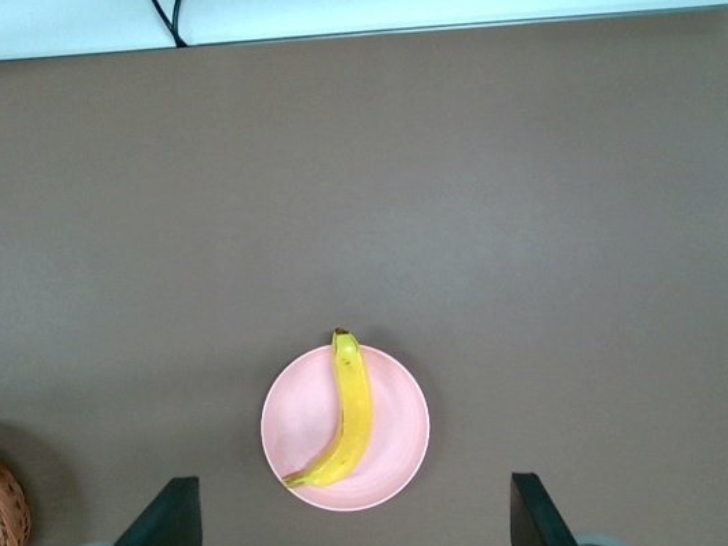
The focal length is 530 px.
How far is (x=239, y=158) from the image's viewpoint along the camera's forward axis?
647 millimetres

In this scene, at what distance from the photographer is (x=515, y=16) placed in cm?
64.6

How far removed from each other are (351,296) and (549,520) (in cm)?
52.8

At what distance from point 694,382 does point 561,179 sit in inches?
11.89

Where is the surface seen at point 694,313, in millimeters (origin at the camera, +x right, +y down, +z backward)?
(412, 50, -628)

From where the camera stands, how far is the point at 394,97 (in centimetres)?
64.6

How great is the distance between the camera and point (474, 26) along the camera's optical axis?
647 mm

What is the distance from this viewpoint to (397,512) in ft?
2.06

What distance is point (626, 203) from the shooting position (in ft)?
2.08

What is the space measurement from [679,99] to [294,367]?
577 millimetres

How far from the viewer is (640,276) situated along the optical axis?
63.2cm

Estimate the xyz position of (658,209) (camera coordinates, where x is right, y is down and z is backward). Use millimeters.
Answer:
(365, -79, -634)

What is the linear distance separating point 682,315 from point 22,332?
80.6 centimetres

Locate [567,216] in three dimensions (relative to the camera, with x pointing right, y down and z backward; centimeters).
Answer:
(25.0, -6.9, -63.6)

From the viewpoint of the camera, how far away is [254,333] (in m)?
0.64

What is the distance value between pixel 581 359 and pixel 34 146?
0.71m

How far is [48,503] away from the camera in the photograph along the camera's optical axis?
637 mm

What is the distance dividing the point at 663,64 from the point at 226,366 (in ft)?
2.15
